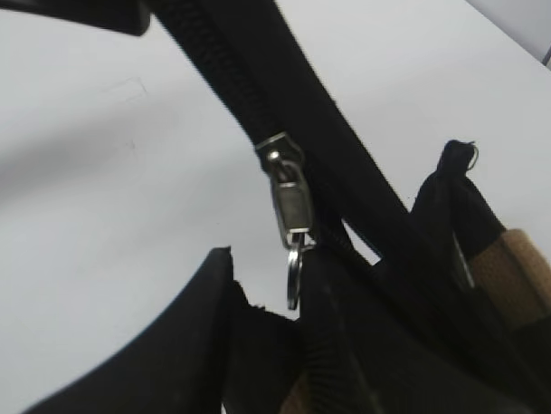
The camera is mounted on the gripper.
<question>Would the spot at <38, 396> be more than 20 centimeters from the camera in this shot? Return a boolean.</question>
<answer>true</answer>
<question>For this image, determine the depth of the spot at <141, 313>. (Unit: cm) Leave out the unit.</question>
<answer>34</answer>
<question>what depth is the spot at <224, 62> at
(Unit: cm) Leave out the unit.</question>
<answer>8</answer>
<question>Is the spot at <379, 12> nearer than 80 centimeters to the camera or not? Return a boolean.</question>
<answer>true</answer>
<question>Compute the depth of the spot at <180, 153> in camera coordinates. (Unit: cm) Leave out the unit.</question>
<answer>40</answer>
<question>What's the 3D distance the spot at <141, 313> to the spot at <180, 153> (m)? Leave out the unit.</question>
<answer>0.14</answer>
